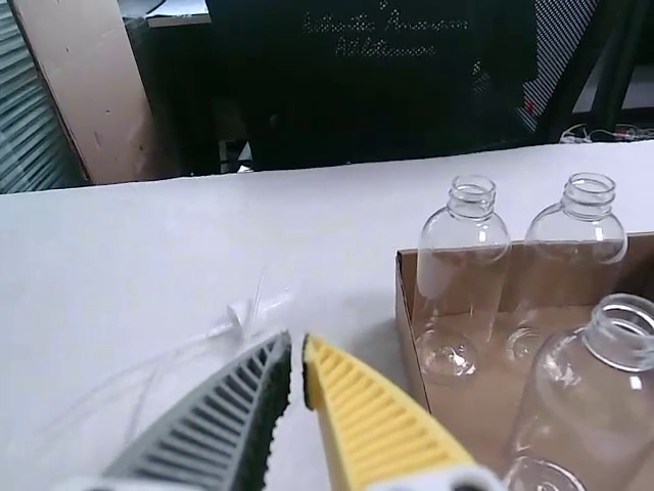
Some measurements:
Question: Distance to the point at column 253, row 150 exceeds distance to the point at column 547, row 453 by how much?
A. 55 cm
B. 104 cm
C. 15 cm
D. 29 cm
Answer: A

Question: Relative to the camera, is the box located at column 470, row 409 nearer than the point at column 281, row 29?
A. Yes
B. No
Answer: A

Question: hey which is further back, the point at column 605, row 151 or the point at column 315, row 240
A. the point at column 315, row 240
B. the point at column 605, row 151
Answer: B

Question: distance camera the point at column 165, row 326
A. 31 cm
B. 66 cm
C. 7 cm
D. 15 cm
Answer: A

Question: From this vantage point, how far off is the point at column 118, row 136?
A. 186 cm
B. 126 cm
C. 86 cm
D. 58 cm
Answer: B

